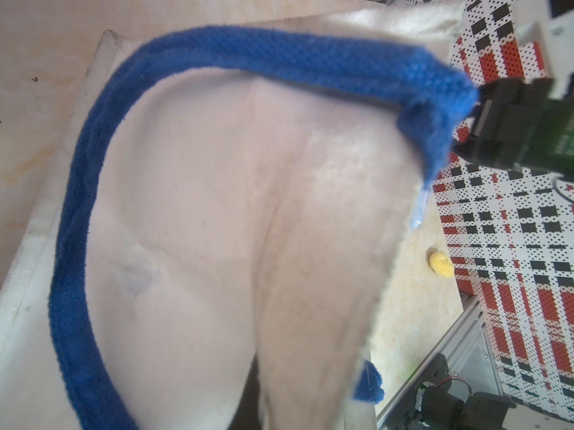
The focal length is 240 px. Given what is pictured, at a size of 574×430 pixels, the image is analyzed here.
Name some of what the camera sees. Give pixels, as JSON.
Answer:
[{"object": "blue handle", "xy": [75, 238]}]

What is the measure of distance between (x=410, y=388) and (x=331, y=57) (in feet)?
1.95

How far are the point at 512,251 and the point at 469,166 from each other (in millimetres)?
204

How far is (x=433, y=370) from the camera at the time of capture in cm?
52.9

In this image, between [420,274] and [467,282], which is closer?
[420,274]

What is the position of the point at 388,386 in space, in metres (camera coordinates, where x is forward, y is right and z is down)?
(0.465, 0.187, 0.299)

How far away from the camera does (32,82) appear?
22.2cm

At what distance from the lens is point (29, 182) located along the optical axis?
0.21 meters

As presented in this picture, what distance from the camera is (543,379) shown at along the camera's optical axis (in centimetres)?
61.3

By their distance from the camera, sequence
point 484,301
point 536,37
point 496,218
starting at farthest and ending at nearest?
point 484,301 > point 496,218 > point 536,37

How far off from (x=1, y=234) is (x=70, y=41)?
199 mm

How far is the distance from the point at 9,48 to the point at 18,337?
0.26m

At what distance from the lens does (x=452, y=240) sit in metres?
0.68

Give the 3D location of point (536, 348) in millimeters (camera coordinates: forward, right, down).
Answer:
(604, 579, 292)

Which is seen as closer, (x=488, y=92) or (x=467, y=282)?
(x=488, y=92)

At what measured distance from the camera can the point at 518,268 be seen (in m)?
0.58

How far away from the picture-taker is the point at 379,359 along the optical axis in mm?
457

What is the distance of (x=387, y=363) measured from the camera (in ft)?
1.53
